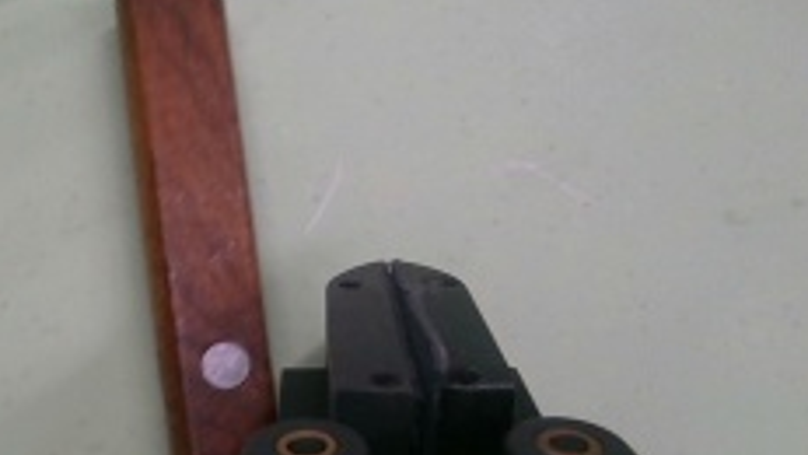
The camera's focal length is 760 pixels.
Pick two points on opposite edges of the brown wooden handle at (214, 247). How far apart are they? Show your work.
True size ~ 1.4 cm
Edge pixels: (149, 256), (254, 243)
Size in pixels = sqrt((254 - 149)**2 + (256 - 243)**2) = 106 px
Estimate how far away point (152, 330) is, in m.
0.106
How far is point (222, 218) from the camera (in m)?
0.104
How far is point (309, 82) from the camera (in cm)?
12.9
